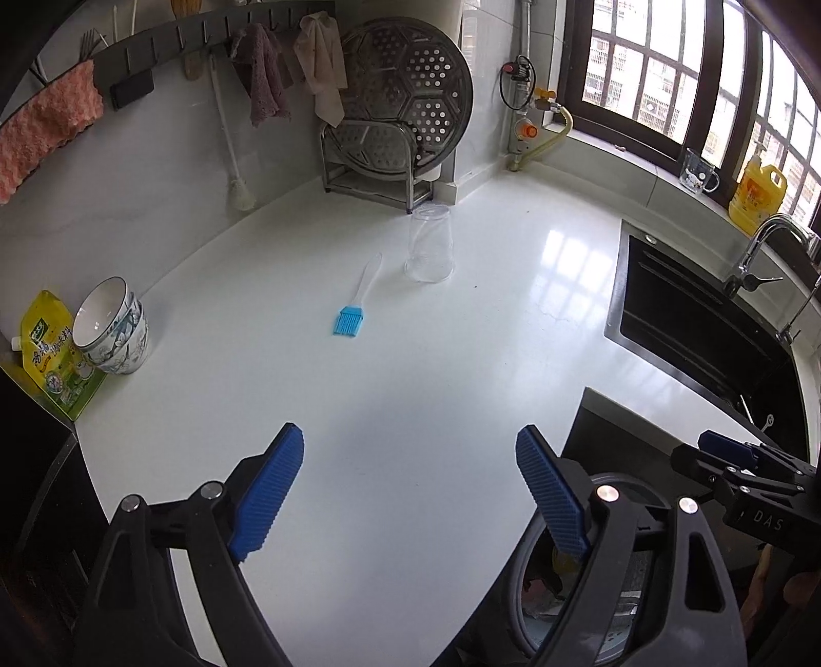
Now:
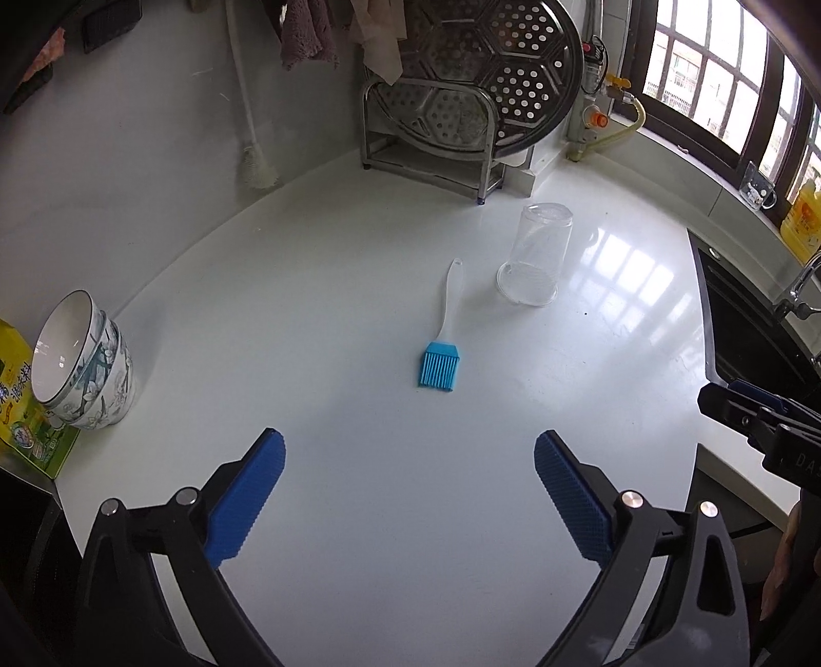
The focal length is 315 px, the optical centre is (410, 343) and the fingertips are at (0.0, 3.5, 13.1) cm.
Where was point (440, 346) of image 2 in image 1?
[350, 309]
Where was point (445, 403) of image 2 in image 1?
[349, 345]
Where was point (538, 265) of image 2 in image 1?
[433, 252]
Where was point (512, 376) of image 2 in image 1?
[402, 328]
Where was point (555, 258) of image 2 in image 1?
[444, 246]
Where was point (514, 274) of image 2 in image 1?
[417, 260]
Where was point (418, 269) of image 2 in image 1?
[353, 263]
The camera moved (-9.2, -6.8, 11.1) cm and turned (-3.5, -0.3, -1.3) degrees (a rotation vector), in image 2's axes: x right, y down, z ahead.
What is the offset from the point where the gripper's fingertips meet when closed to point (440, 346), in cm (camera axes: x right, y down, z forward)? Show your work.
In image 1: (350, 309)
Lens distortion: small
With the camera's turn undone = (350, 309) rotated by (3.5, 0.3, 1.3) degrees = (352, 288)
Parallax in x = 352 - 440 = -88 px
Pixels from centre = 352 - 410 = -58 px
Depth = (focal length * move right - pixels from centre * move ahead) / parallax = (315 * (-9.2) - (-58) * 11.1) / (-88) = (-2898 - (-643.8)) / (-88) = -2254.2 / (-88) = 25.6 cm
Right of the camera = (x - centre x) * depth / focal length = (440 - 410) * 25.6 / 315 = 2.4 cm
Down from the camera = (y - centre y) * depth / focal length = (346 - 343) * 25.6 / 315 = 0.2 cm
Offset = (right, down, depth) - fingertips = (2.4, 0.2, 25.6) - (0.0, 3.5, 13.1) = (2.4, -3.3, 12.5) cm
Would closing now pinch that exact spot? no
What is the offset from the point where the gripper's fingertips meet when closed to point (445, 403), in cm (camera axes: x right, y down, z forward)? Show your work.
In image 1: (349, 345)
Lens distortion: small
With the camera's turn undone = (349, 345) rotated by (3.5, 0.3, 1.3) degrees = (351, 324)
Parallax in x = 351 - 445 = -94 px
Pixels from centre = 351 - 410 = -59 px
Depth = (focal length * move right - pixels from centre * move ahead) / parallax = (315 * (-9.2) - (-59) * 11.1) / (-94) = (-2898 - (-654.9)) / (-94) = -2243.1 / (-94) = 23.9 cm
Right of the camera = (x - centre x) * depth / focal length = (445 - 410) * 23.9 / 315 = 2.7 cm
Down from the camera = (y - centre y) * depth / focal length = (403 - 343) * 23.9 / 315 = 4.6 cm
Offset = (right, down, depth) - fingertips = (2.7, 4.6, 23.9) - (0.0, 3.5, 13.1) = (2.7, 1.1, 10.8) cm
Would closing now pinch that exact spot? no
